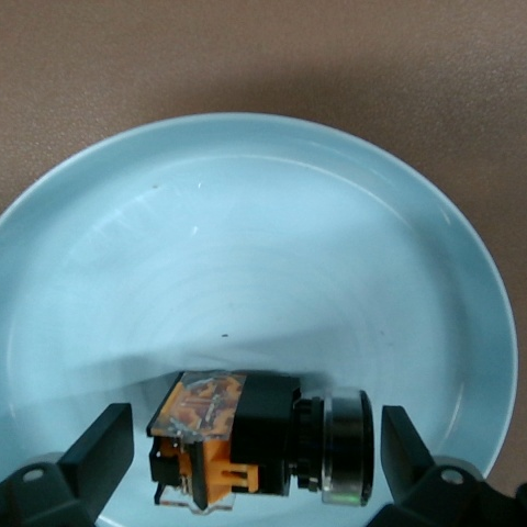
<question>Which way is the blue plate near 224,251 from the fingertips, left or right, and how far? (Unit: cm)</question>
<answer>0.9 cm left</answer>
